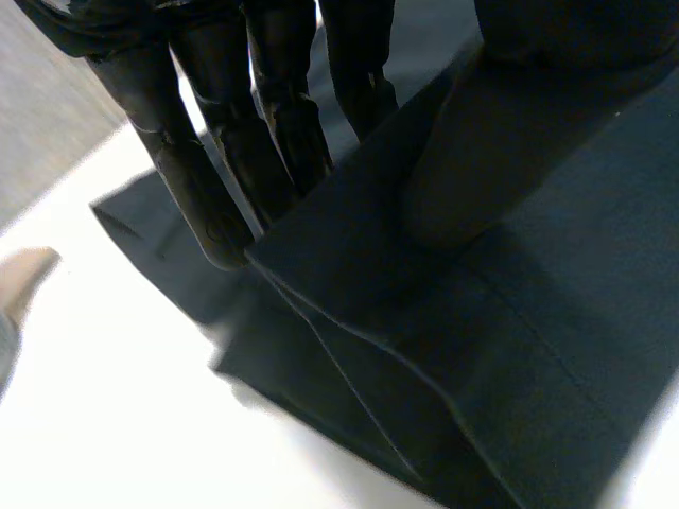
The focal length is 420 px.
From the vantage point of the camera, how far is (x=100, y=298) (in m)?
0.342

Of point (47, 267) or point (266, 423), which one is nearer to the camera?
point (266, 423)

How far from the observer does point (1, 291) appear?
1.284 feet

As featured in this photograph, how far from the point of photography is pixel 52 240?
0.480 meters

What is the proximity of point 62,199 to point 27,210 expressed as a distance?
0.354 ft

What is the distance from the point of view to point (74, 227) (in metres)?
0.473

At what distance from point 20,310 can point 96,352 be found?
0.501 feet

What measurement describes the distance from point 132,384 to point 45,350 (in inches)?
4.90

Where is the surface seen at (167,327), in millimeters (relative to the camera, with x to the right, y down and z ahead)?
(-118, 47, 281)

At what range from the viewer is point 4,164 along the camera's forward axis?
597 millimetres

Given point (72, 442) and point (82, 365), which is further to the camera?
point (82, 365)

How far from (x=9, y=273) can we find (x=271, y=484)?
369 millimetres

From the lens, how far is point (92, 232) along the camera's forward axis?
0.436 meters

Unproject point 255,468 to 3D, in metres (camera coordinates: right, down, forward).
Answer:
(-0.041, 0.101, 0.199)

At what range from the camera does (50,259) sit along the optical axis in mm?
420

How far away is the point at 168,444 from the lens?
0.222 metres

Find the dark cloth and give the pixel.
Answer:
(509, 351)

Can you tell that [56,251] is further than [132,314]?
Yes
